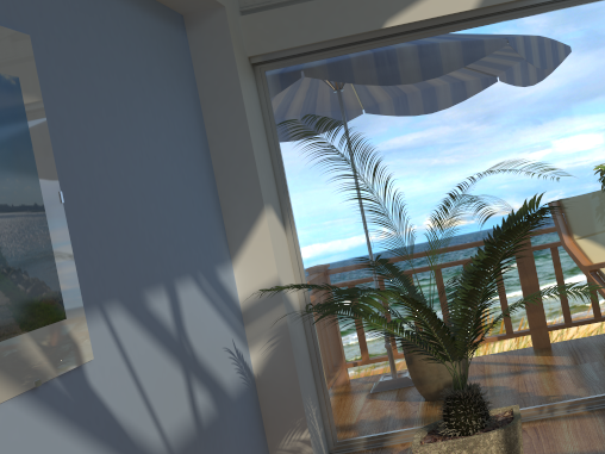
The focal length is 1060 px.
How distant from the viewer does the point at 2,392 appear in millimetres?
2497

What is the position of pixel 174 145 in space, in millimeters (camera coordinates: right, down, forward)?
(-517, -330, 4332)

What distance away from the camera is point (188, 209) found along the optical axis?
4366mm

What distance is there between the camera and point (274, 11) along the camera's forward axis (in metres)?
5.13

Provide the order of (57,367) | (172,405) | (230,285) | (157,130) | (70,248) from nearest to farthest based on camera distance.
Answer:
(57,367) → (70,248) → (172,405) → (157,130) → (230,285)

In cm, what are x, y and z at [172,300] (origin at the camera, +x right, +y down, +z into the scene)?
(-47, 27, 391)

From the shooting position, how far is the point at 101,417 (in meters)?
3.06

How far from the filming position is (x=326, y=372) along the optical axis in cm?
529

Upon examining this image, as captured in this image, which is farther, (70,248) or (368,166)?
(368,166)

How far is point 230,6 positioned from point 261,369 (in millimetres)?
1702

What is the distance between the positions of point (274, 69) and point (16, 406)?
9.86 feet

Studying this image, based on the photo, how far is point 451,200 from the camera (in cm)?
515

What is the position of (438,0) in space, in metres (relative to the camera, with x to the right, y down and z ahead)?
(0.65, -1.08, 4.99)

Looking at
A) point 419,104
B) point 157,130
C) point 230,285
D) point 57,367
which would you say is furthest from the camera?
point 419,104

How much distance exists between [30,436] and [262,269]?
2.35 m

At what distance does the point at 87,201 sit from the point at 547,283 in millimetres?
2622

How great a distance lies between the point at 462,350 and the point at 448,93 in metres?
1.45

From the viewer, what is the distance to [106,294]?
129 inches

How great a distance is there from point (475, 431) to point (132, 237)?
1.56 m

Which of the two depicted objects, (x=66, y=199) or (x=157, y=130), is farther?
(x=157, y=130)

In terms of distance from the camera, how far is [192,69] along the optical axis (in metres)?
4.87

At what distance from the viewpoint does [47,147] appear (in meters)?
3.02
